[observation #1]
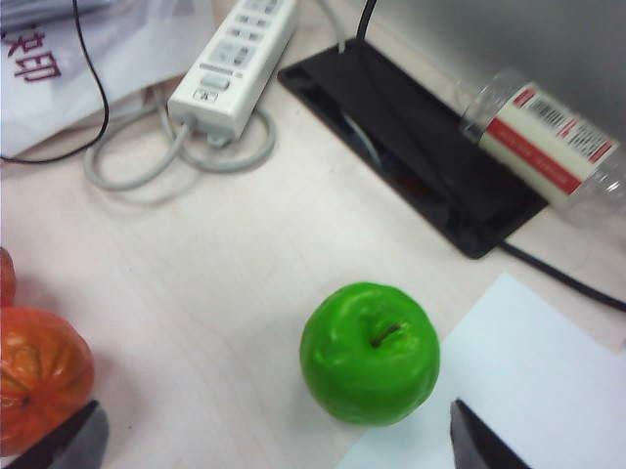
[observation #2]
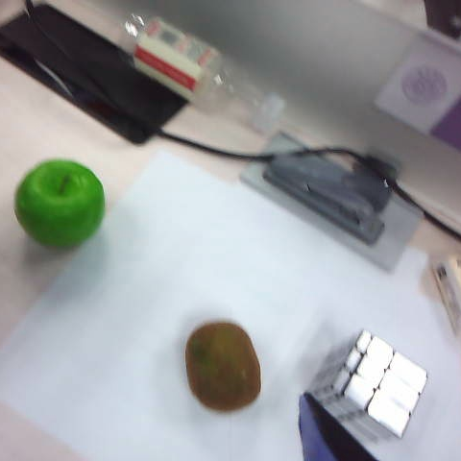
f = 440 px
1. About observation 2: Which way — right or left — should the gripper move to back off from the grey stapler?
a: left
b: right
a: left
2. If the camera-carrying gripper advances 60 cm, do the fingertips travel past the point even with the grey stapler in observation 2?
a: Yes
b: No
a: Yes
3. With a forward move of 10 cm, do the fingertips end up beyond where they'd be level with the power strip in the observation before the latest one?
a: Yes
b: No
b: No
